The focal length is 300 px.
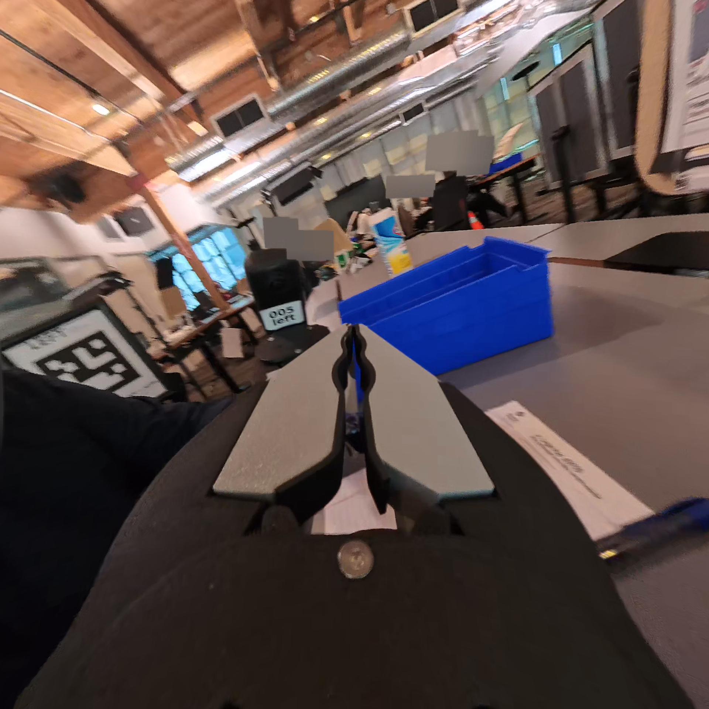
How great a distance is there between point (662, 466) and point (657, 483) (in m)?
0.01

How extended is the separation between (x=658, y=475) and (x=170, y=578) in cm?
25.7

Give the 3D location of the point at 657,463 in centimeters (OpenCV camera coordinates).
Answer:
(19.1, 6.9, 18.8)

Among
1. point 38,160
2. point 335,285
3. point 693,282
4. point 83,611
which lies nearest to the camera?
point 83,611

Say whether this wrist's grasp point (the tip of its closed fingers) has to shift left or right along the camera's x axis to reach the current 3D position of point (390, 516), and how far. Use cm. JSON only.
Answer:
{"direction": "right", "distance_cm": 2.9}

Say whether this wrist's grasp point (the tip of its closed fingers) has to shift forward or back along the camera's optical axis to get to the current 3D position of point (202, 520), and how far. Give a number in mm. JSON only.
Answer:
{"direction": "back", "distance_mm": 94}

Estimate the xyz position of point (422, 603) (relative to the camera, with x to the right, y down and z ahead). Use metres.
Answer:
(0.010, 0.037, 0.045)

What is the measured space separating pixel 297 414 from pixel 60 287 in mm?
5372

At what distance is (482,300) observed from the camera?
1.084 feet

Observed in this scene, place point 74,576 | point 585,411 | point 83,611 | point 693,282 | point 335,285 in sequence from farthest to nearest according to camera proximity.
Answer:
1. point 335,285
2. point 693,282
3. point 74,576
4. point 585,411
5. point 83,611

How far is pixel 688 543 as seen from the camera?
0.15 meters

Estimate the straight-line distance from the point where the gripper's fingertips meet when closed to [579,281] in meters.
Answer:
0.45

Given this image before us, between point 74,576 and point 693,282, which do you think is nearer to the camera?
point 74,576

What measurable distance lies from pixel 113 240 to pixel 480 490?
254.05 inches

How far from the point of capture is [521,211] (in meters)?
3.92

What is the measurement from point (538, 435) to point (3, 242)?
17.573 ft

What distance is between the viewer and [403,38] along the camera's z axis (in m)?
3.62

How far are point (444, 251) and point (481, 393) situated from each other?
84.3 cm

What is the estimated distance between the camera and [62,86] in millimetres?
2932

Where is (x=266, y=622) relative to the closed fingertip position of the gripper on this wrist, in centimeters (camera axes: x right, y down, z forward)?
(-1.2, 5.3, -11.0)

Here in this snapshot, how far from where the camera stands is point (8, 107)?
2.74 meters

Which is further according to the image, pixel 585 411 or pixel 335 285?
pixel 335 285

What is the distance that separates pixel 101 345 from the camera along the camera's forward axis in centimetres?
76.1

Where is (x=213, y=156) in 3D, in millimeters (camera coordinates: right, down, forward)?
(-1911, -2687, 4035)

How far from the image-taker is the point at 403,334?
35.5 centimetres

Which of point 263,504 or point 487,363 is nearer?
point 263,504

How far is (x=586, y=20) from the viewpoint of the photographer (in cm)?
476.9
